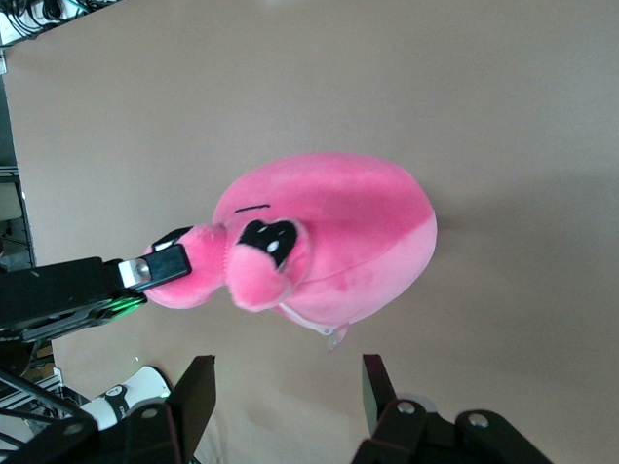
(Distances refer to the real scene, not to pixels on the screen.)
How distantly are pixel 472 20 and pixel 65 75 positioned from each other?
1.09 metres

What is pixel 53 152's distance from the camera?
1191 mm

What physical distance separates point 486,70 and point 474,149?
0.10 metres

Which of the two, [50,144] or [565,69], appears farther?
[50,144]

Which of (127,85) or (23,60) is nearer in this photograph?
(127,85)

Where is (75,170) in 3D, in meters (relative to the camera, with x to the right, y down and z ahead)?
(-0.705, -0.187, 1.134)

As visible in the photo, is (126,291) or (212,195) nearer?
(126,291)

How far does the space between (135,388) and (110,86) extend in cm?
78.9

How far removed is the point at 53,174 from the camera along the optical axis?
3.990ft

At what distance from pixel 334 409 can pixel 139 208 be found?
2.254 ft

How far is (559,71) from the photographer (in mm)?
452

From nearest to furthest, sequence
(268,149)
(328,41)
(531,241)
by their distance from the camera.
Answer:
(531,241) → (328,41) → (268,149)

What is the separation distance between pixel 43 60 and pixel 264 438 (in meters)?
1.23

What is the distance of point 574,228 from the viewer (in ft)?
1.55

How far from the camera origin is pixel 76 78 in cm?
104.1

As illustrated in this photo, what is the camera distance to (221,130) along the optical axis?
2.542ft

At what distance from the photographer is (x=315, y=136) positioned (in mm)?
656

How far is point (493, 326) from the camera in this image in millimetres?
548

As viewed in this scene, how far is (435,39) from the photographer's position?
0.52 metres

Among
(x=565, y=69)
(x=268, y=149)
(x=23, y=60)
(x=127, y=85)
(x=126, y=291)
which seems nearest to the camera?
(x=126, y=291)

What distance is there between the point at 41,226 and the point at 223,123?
982 millimetres

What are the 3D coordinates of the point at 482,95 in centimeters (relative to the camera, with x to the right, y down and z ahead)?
(23.2, -18.5, 50.3)

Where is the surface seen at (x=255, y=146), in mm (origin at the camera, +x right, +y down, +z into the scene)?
(-104, -165, 732)
